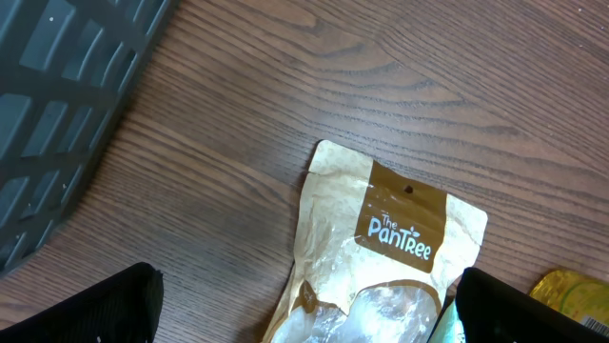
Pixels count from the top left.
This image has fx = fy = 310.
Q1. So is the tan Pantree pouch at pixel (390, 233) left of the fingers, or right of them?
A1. right

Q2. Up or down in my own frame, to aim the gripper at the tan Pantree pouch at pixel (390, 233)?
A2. down

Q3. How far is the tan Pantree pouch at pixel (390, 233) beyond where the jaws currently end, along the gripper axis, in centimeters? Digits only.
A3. 10.3

